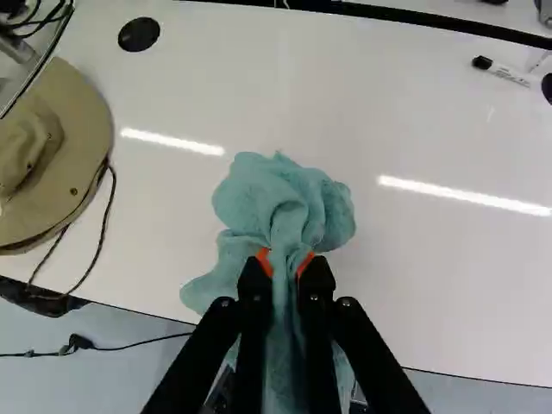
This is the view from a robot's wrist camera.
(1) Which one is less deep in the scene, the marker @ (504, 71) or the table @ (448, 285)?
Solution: the table
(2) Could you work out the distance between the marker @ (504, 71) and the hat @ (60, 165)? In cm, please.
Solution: about 79.9 cm
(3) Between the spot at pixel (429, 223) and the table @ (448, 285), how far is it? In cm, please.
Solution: about 9.6 cm
